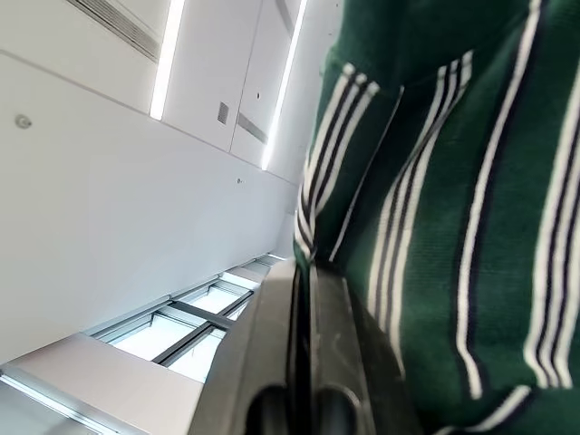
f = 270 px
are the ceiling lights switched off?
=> no, they're lit
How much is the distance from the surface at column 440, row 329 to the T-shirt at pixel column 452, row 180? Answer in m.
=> 0.042 meters.
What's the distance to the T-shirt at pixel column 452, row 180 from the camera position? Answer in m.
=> 0.079 meters.
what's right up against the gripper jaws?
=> green striped fabric
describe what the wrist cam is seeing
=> Dark green fabric with white and navy stripes hangs close to the gripper, with a white ceiling, strip lights and windows behind it.
